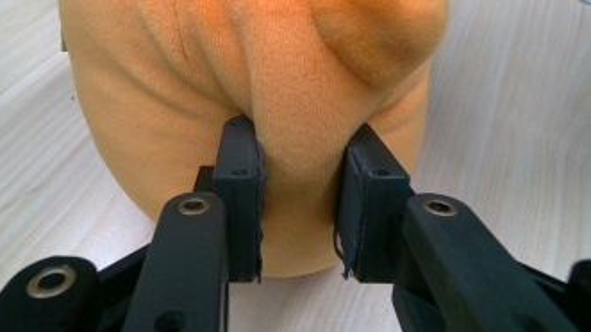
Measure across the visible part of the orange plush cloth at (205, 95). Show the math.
Real size ≈ 10.7 cm
Endpoints: (79, 95), (425, 95)
Size in the image = 425 - 79 = 346 px
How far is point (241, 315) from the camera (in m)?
0.15
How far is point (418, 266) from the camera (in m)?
0.07
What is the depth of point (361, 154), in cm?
8.7
